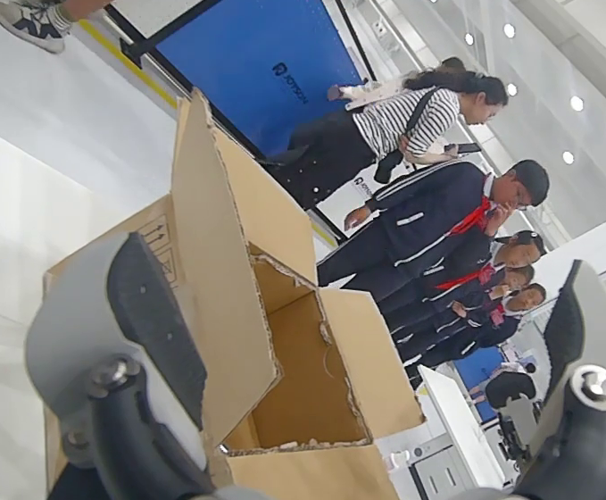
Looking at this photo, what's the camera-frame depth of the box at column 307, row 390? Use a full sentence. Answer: From the lens, the box at column 307, row 390 is about 55.4 cm away.
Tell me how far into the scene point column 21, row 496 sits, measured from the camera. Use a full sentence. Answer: The camera sees point column 21, row 496 at a depth of 33.2 cm.
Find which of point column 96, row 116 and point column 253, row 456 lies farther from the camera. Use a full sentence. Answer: When point column 96, row 116 and point column 253, row 456 are compared by camera distance, the farther is point column 96, row 116.
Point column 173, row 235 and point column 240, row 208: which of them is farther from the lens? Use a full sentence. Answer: Out of point column 173, row 235 and point column 240, row 208, the one further from the camera is point column 240, row 208.
